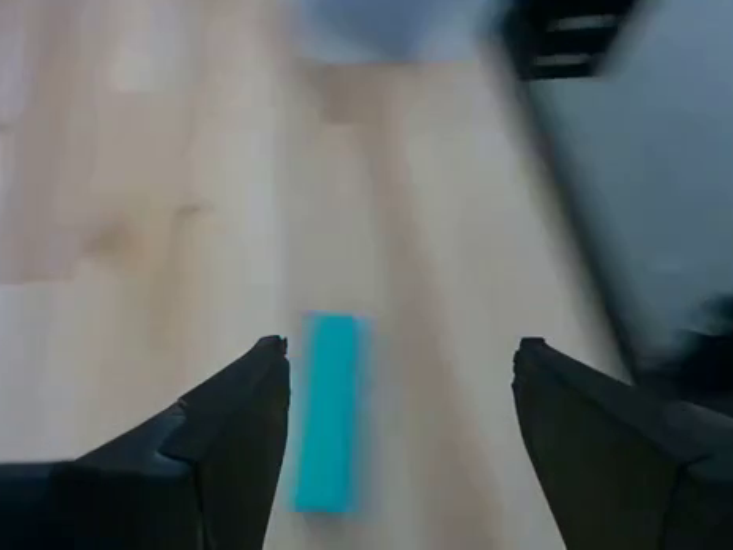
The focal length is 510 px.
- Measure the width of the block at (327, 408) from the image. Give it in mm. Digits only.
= 21
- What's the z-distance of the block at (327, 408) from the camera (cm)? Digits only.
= 20.7
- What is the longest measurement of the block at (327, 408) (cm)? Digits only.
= 7.9
